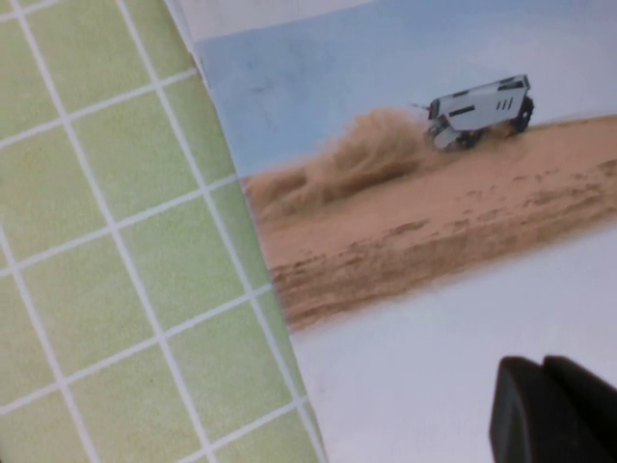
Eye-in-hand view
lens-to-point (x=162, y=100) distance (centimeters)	24.5
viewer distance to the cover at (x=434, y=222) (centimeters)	24.9
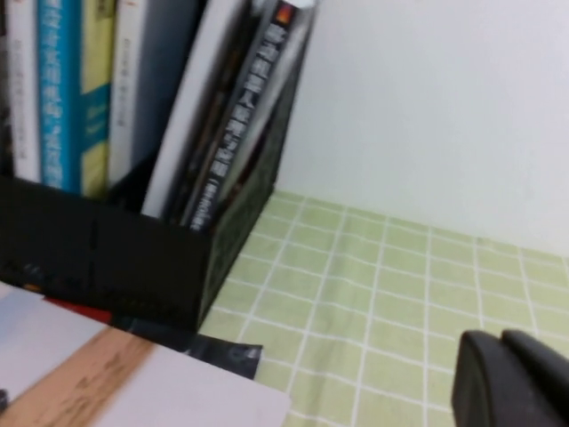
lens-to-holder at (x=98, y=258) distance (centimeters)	37.4
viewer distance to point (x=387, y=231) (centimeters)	57.0
